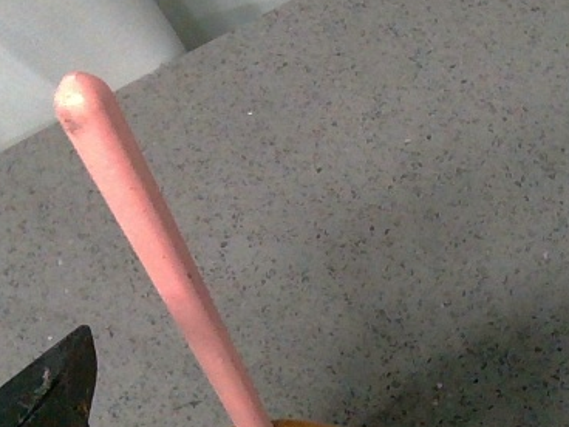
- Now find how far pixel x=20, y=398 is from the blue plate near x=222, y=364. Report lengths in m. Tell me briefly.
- There isn't a blue plate in this view.
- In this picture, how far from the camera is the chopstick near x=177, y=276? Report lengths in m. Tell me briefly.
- 0.102 m or so.
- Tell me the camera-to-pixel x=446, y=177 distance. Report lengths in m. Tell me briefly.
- 0.291 m.
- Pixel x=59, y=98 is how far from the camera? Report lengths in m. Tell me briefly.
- 0.086 m from the camera.
